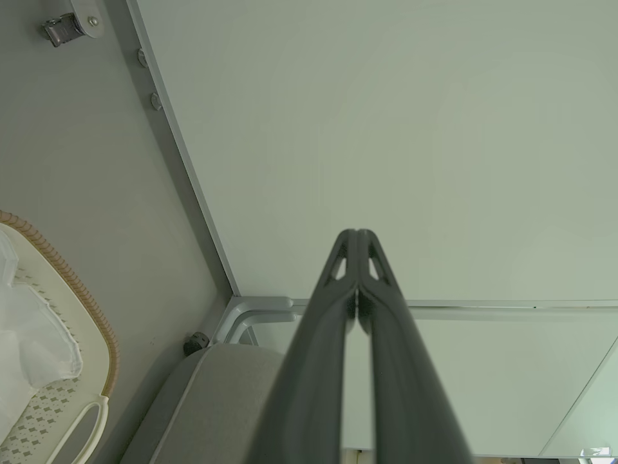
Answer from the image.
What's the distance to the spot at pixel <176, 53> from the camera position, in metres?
Close to 0.602 metres.
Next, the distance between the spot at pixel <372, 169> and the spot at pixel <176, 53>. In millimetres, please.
approx 436 millimetres
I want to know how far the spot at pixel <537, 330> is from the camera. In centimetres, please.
I'd say 84.9 centimetres.
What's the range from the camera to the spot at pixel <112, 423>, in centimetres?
Roughly 63.5 centimetres from the viewpoint.
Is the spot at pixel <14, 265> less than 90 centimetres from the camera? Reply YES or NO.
YES
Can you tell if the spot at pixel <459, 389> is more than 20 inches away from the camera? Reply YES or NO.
YES
